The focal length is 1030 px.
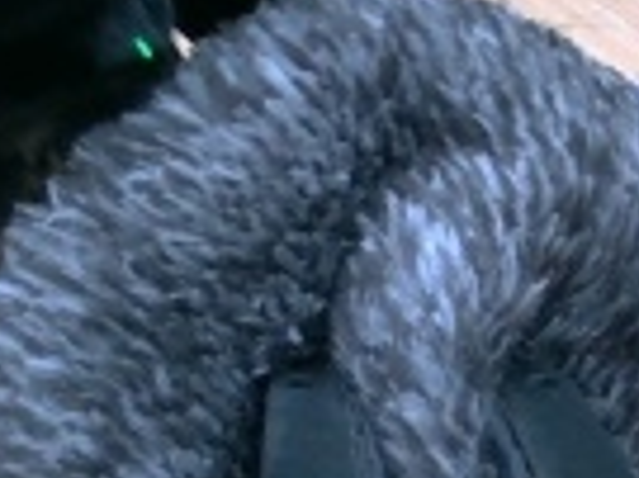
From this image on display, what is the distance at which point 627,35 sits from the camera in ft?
1.467

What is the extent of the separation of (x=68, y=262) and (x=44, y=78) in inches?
1.99

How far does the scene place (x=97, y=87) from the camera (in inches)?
5.47

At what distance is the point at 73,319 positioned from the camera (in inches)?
3.50

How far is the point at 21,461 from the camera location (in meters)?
0.087

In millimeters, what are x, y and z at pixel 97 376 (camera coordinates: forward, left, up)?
(88, 19, -12)

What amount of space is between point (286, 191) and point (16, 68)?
5.6 cm

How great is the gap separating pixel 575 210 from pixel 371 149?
0.75 inches

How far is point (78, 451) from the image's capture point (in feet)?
0.286

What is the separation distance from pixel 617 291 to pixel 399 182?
2.2cm

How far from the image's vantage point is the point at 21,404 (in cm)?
8.7

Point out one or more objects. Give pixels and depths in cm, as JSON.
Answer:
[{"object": "grey fuzzy cloth", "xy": [442, 314], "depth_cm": 8.9}]

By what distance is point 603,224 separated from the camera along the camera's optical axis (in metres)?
0.093

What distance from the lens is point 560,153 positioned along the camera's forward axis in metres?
0.094

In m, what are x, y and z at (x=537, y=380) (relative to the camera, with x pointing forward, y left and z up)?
(0.092, -0.020, -0.013)
